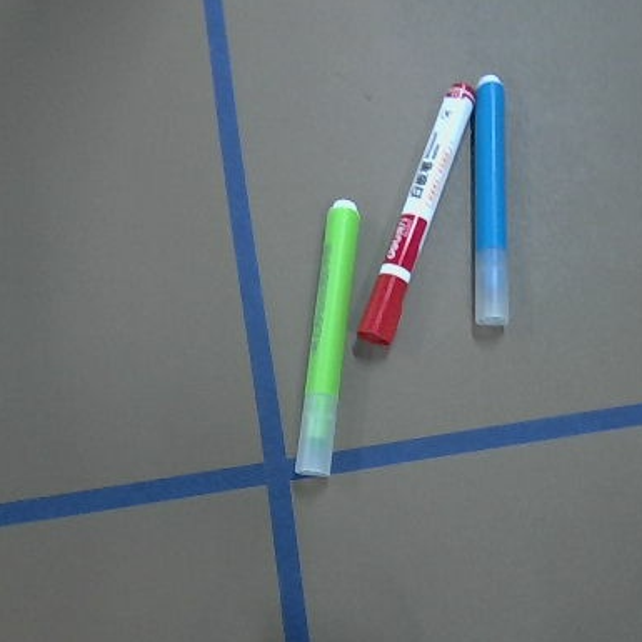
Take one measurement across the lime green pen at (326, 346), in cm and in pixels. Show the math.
Real size ≈ 13.2 cm
Edges: (312, 474), (344, 199)
Apparent size = √((344 − 312)² + (474 − 199)²) = 277 px
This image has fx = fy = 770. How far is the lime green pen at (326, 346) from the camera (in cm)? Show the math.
Depth = focal length × real size ÷ apparent size = 770 × 13.2 ÷ 277 = 36.7 cm
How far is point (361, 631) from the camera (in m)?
0.324
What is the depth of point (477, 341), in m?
0.365
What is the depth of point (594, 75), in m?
0.410
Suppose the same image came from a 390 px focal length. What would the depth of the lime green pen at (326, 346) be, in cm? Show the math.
Depth = focal length × real size ÷ apparent size = 390 × 13.2 ÷ 277 = 18.6 cm
